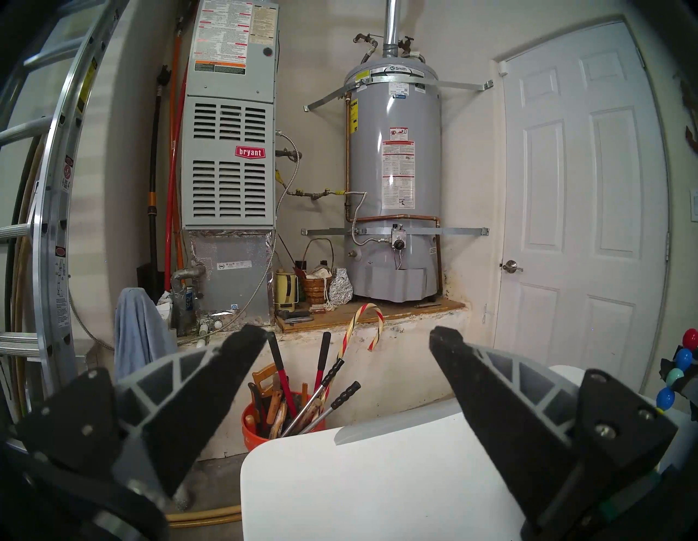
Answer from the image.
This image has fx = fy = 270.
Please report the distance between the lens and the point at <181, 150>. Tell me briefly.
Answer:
Roughly 0.9 m from the viewpoint.
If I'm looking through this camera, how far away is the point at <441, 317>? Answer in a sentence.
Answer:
The depth is 1.5 m.
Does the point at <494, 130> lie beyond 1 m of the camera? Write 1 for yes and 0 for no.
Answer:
1
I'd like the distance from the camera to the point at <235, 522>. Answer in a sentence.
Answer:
I'd estimate 0.8 m.
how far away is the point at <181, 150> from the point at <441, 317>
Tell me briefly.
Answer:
Straight line: 1.5 m.
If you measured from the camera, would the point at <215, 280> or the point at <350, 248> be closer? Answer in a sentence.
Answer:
It's the point at <215, 280>.
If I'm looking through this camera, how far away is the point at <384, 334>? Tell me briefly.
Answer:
Around 1.4 m.
